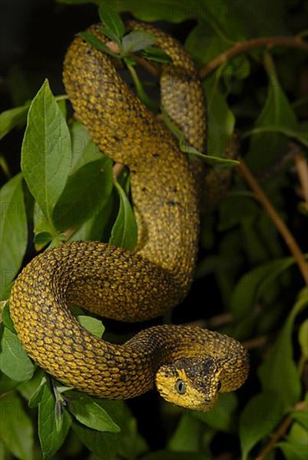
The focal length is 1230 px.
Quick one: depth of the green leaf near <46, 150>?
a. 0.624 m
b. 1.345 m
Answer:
a
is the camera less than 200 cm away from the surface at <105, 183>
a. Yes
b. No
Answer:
a
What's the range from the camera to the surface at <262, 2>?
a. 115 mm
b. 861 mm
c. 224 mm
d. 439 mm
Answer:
b
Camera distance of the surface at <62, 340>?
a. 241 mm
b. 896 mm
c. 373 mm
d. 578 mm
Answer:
d
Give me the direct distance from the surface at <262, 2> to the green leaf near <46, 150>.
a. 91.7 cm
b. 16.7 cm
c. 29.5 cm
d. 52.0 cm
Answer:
c
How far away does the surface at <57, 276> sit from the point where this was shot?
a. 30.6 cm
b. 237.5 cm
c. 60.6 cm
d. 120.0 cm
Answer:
c
